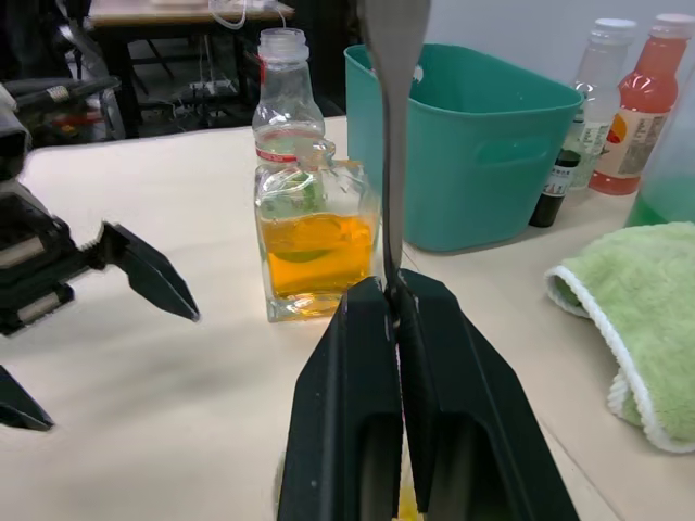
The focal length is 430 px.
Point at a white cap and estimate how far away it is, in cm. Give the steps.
Pixel: (280, 46)
Opposite edges: (258, 45), (306, 45)
Span in pixels = 306 - 258 = 48 px
Actual span ≈ 3.9 cm
Distance from the camera = focal length * actual span / span in pixels = 430 * 3.9 / 48 = 34.9 cm
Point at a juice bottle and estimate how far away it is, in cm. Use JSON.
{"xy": [649, 87], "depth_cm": 46.5}
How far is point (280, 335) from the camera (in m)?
0.34
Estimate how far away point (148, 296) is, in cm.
22.4
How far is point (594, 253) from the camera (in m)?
0.33
